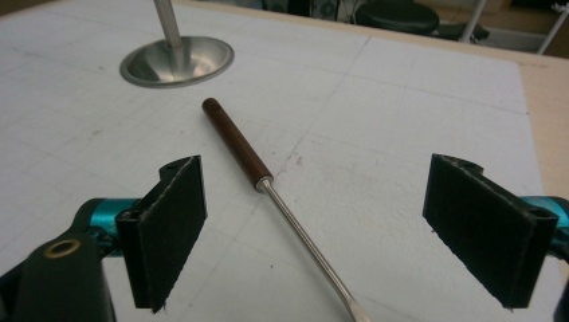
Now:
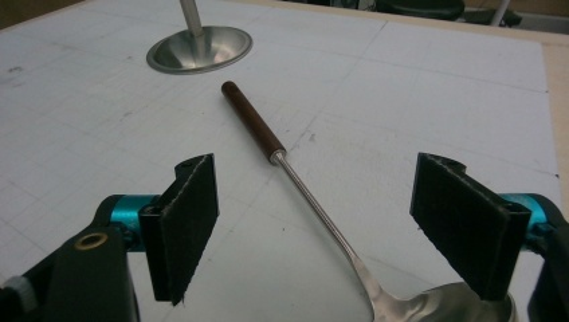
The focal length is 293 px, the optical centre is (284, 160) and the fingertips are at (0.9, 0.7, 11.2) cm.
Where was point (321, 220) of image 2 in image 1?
[312, 256]
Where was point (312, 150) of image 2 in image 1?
[299, 175]
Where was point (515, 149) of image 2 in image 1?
[503, 173]
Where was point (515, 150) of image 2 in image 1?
[503, 174]
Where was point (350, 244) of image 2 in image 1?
[345, 284]
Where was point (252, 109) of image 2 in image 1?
[236, 128]
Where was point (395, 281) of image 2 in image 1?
out of view
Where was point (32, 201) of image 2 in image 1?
out of view
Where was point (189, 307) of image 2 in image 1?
out of view
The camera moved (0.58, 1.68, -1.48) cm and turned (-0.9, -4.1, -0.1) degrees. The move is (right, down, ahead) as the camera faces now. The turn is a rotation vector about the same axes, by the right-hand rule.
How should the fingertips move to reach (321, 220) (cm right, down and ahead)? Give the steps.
Same point in image 1: (312, 256)
Lens distortion: small
With the camera's turn undone = (312, 256) rotated by (0.9, 4.1, 0.1) degrees = (333, 252)
Shift in y = 252 - 220 = 32 px
Pixels from centre = 252 - 160 = 92 px
Depth = (focal length * move down - pixels from centre * move ahead) / shift = (293 * 1.68 - 92 * (-1.48)) / 32 = (492.24 - (-136.16)) / 32 = 628.4 / 32 = 19.6 cm
Right of the camera = (x - centre x) * depth / focal length = (321 - 284) * 19.6 / 293 = 2.5 cm
Down from the camera = (y - centre y) * depth / focal length = (220 - 160) * 19.6 / 293 = 4.0 cm
Offset = (right, down, depth) - fingertips = (2.5, 4.0, 19.6) - (0.9, 0.7, 11.2) = (1.6, 3.3, 8.4) cm
Would closing now pinch that exact spot? no
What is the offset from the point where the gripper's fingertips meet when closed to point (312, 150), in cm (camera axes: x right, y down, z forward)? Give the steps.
Same point in image 1: (299, 175)
Lens distortion: small
With the camera's turn undone = (299, 175) rotated by (0.9, 4.1, 0.1) degrees = (320, 171)
Shift in y = 171 - 150 = 21 px
Pixels from centre = 171 - 160 = 11 px
Depth = (focal length * move down - pixels from centre * move ahead) / shift = (293 * 1.68 - 11 * (-1.48)) / 21 = (492.24 - (-16.28)) / 21 = 508.52 / 21 = 24.2 cm
Right of the camera = (x - centre x) * depth / focal length = (312 - 284) * 24.2 / 293 = 2.3 cm
Down from the camera = (y - centre y) * depth / focal length = (150 - 160) * 24.2 / 293 = -0.8 cm
Offset = (right, down, depth) - fingertips = (2.3, -0.8, 24.2) - (0.9, 0.7, 11.2) = (1.4, -1.5, 13.0) cm
Would closing now pinch that exact spot? no
